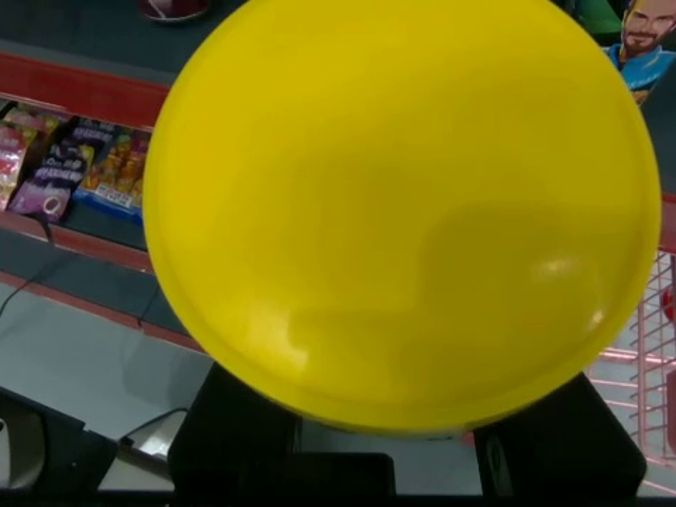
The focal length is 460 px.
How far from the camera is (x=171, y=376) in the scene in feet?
3.925

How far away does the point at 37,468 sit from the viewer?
0.349 meters

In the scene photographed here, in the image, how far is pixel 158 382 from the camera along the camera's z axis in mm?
1195

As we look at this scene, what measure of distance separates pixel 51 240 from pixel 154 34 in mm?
621

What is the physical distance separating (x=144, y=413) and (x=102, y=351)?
0.689 feet

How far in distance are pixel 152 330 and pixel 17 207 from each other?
1.525ft

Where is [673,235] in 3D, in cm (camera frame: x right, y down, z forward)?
(21.1, -1.1, 29.1)

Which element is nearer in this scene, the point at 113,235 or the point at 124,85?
the point at 124,85

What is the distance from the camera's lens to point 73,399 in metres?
1.204

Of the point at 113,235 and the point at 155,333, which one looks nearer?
the point at 113,235

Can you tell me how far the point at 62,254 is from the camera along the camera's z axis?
4.195ft

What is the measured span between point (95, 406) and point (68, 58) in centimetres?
106.2

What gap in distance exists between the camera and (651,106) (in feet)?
0.985

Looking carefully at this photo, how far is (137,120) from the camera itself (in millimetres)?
377

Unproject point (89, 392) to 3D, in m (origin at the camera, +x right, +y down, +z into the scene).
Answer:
(-0.644, 0.360, 1.206)

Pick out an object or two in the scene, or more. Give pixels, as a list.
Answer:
- yellow lid [406,211]

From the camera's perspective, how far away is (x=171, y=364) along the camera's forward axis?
120.6 cm
